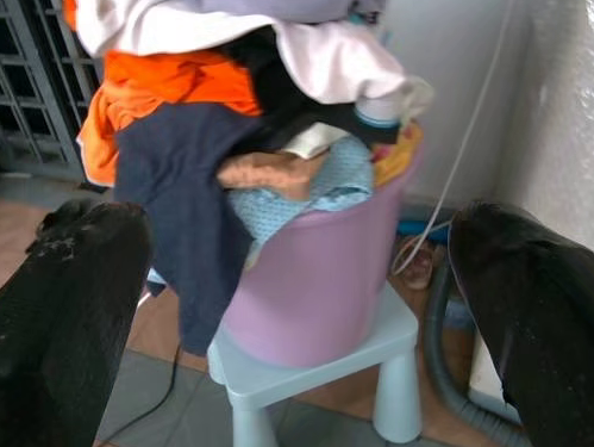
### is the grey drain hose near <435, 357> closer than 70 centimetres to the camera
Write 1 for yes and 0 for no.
0

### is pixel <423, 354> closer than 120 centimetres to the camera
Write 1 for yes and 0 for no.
1

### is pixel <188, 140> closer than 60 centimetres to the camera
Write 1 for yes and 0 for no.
1

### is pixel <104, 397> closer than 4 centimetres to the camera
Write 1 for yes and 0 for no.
0

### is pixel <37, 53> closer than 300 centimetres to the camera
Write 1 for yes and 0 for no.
1

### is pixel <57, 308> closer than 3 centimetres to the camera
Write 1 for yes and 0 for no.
0

